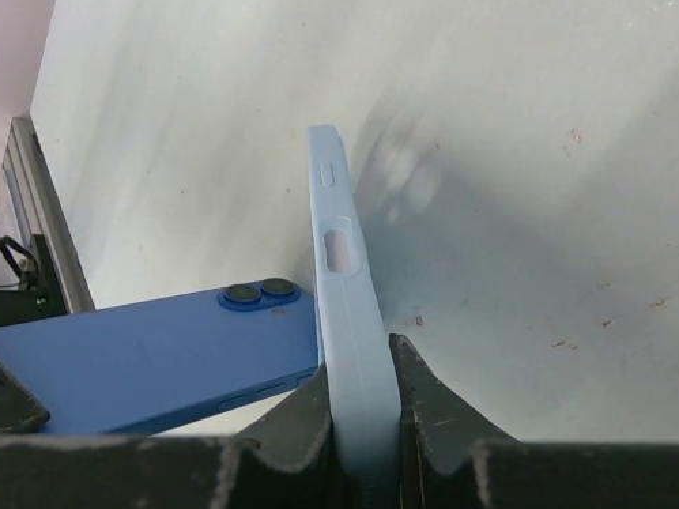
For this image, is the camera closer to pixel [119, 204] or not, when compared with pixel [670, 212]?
no

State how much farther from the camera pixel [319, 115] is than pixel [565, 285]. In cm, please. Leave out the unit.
9.4

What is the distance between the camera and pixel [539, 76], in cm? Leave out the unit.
17.0

